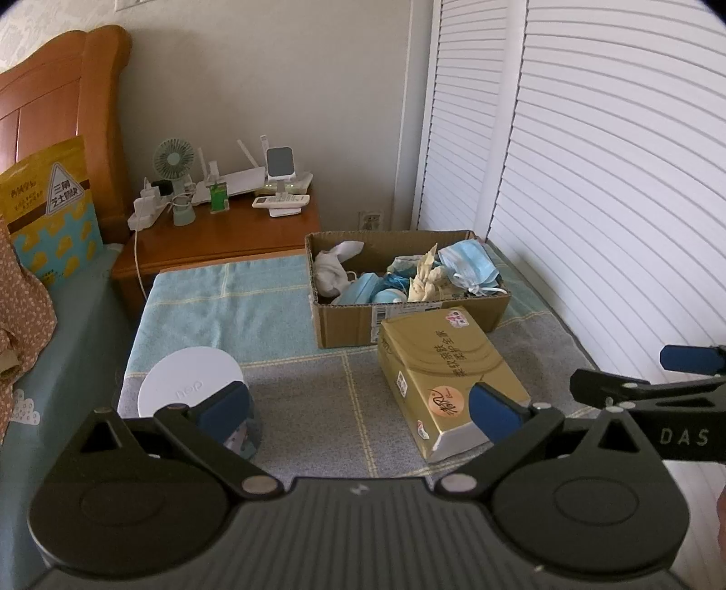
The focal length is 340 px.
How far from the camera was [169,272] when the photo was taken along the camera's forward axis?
47.5 centimetres

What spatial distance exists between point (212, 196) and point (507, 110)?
26.11 inches

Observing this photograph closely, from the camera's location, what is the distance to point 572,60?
0.297 meters

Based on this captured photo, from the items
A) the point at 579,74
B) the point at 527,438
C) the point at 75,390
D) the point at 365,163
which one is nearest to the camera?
the point at 527,438

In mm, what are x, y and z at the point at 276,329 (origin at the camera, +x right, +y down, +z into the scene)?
(-99, 28, 397)

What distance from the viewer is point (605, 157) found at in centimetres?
30.7

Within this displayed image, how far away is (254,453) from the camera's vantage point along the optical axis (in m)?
0.274

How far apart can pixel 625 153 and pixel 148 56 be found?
107.1 cm

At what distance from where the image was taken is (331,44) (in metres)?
0.724

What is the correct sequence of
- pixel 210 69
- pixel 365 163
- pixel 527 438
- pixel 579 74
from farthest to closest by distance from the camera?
pixel 365 163 > pixel 210 69 > pixel 579 74 > pixel 527 438

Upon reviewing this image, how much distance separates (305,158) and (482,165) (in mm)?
523

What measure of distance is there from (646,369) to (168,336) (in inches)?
23.00

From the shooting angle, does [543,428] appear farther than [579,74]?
No

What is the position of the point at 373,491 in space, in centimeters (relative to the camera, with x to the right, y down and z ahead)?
(0.3, 3.4, 5.6)

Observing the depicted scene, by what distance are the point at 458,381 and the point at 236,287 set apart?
0.326m

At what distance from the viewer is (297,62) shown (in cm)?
74.1

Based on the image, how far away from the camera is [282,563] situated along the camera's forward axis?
40mm

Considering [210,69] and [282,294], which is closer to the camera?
[282,294]

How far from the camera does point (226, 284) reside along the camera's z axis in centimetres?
45.8

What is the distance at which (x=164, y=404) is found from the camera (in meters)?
0.231

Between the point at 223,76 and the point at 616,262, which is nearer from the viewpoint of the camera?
the point at 616,262

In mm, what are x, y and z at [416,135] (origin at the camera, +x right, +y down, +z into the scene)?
(174, -514, 922)

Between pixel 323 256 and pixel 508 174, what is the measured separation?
14.22 inches
